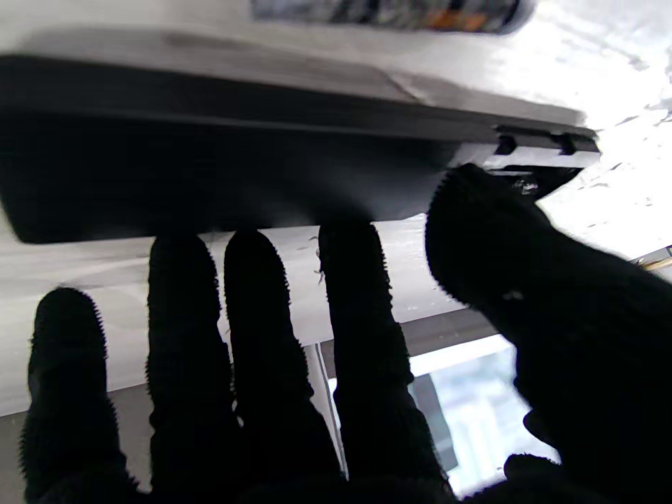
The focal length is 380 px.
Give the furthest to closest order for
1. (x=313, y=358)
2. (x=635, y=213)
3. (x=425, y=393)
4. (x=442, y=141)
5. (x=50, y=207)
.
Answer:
(x=425, y=393) > (x=313, y=358) > (x=635, y=213) > (x=442, y=141) > (x=50, y=207)

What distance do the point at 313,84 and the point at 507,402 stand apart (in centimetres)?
67.7

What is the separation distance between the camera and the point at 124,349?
0.21 metres

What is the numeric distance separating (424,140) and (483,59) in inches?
0.86

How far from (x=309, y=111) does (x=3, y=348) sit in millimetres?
169

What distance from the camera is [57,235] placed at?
6.2 centimetres

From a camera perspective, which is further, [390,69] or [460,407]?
[460,407]

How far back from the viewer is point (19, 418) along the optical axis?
297 millimetres

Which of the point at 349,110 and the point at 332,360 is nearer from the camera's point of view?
the point at 349,110

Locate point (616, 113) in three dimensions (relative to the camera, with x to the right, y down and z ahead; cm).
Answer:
(8.6, -4.3, 12.5)

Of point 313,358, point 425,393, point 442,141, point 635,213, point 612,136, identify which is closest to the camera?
point 442,141

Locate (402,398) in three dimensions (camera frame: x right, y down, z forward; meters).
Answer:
(0.016, 0.036, 0.097)

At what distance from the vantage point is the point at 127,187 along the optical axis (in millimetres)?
58

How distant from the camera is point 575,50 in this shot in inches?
3.48

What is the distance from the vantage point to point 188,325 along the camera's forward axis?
94 millimetres

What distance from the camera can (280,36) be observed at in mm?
58

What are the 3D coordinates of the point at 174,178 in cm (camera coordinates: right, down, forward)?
(-2.6, -1.2, 6.0)

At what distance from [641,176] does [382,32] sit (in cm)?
20.1

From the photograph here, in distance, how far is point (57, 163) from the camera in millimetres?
50

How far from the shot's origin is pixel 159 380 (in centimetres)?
9.0

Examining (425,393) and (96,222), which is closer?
(96,222)

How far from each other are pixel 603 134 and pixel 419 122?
95mm
